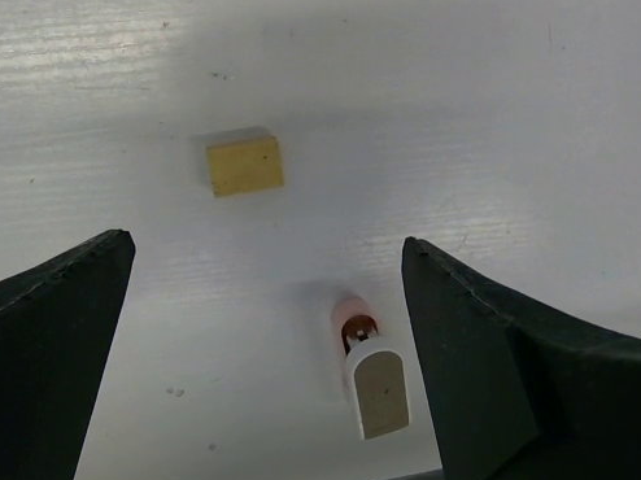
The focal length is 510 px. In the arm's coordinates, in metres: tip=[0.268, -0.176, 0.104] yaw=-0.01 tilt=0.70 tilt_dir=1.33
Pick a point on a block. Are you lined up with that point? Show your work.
Block: pixel (241, 165)
Where the gripper would land if lowered vertically: (238, 189)
Offset right in the image ≈ 0.002 m
Offset up in the image ≈ 0.011 m
Image right, in the arm's axes = (cos(yaw), sin(yaw)) = (cos(-0.01), sin(-0.01)) = (1.000, -0.010)
Image up, in the arm's axes = (-sin(yaw), cos(yaw)) = (0.010, 1.000)
Move = offset right · image right + offset up · image up = 0.002 · (1.000, -0.010) + 0.011 · (0.010, 1.000) = (0.002, 0.011) m
New position = tip + move = (0.268, -0.176) + (0.002, 0.011) = (0.270, -0.165) m
Length of the move = √(0.002² + 0.011²) = 0.011 m
Lined up (within 0.02 m)? 0.011 < 0.02, so yes
